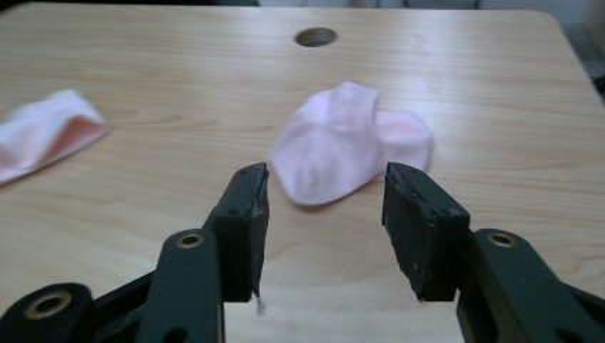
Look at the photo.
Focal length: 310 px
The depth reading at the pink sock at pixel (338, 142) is 205 mm.
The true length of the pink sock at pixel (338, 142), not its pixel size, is 113 mm.
